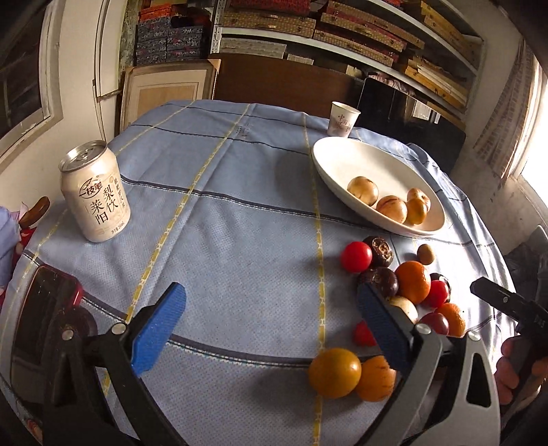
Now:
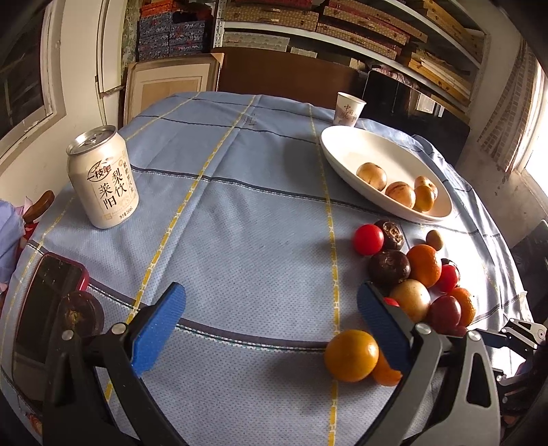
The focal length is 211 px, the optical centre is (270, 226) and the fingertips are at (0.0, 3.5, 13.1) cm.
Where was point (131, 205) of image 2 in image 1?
[122, 220]
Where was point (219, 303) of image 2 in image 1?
[206, 319]
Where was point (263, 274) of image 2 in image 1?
[250, 292]
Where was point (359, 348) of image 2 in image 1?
[342, 366]
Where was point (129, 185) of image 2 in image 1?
[120, 201]
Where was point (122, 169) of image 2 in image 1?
[112, 186]
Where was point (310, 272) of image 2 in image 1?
[296, 290]
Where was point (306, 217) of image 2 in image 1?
[294, 233]
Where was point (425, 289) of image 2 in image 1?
[413, 306]
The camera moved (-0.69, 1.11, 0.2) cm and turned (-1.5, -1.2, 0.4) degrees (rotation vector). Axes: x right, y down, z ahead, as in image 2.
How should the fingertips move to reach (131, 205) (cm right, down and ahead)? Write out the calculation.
In image 1: (122, 220)
Lens distortion: too large to triangulate
Estimated depth ≈ 17.9 cm
Right of the camera ≈ -14.2 cm
Down from the camera ≈ -2.1 cm
From the fingertips = (right, down, depth) - fingertips = (-14.2, -2.1, 17.9) - (0.0, 3.5, 13.1) = (-14.2, -5.6, 4.8) cm
Is that point where the fingertips would close? no
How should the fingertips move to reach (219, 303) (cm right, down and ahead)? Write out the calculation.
In image 1: (206, 319)
Lens distortion: too large to triangulate
Estimated depth ≈ 14.9 cm
Right of the camera ≈ -3.9 cm
Down from the camera ≈ 5.8 cm
From the fingertips = (right, down, depth) - fingertips = (-3.9, 5.8, 14.9) - (0.0, 3.5, 13.1) = (-3.9, 2.3, 1.8) cm
Is that point where the fingertips would close? no
